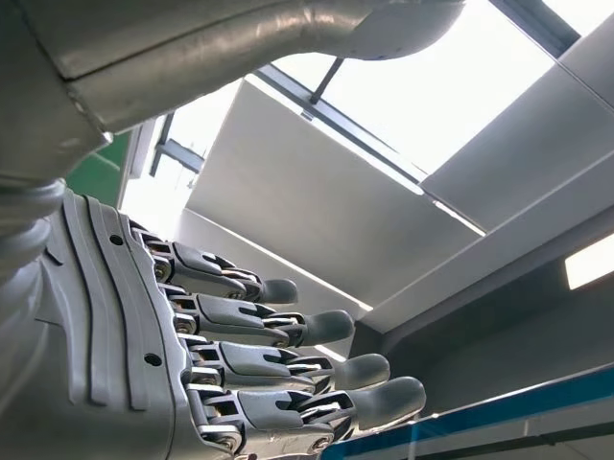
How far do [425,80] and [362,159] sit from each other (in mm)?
695

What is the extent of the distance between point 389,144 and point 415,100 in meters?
0.40

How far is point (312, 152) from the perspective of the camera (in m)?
3.11

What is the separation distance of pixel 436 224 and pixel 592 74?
1.44 m

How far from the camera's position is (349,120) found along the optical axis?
308.9 cm

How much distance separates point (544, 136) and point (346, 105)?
137.4 cm

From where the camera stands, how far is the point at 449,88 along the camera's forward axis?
2754 mm

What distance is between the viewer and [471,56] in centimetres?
258.8

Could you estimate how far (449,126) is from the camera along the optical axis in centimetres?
291.9

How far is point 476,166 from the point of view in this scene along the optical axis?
291.8 cm

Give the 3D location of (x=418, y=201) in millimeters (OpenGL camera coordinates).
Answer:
(870, 220, -3163)

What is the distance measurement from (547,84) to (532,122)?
9.84 inches

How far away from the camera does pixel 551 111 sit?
100.28 inches

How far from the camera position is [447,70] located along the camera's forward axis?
8.800 ft

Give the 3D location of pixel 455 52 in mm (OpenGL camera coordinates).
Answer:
(956, 1147, -2605)

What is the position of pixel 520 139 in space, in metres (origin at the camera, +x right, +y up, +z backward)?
(1.452, 0.617, -2.714)

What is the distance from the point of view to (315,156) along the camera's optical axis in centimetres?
312.7

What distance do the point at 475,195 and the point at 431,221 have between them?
1.313 feet
